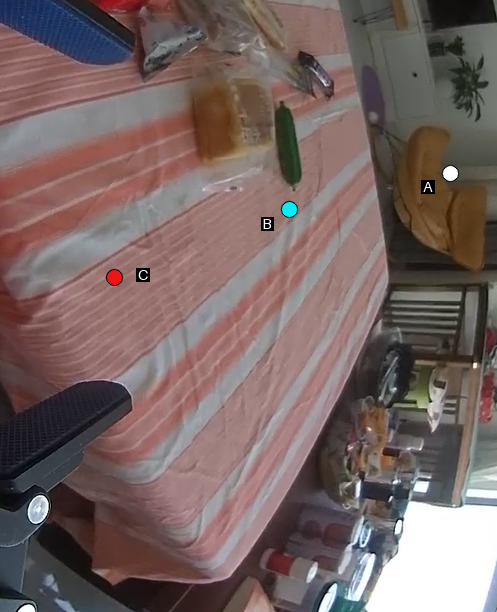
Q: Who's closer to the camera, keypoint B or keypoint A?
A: Keypoint B.
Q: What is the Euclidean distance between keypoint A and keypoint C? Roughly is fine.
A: About 2956mm.
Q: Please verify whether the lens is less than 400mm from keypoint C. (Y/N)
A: Y.
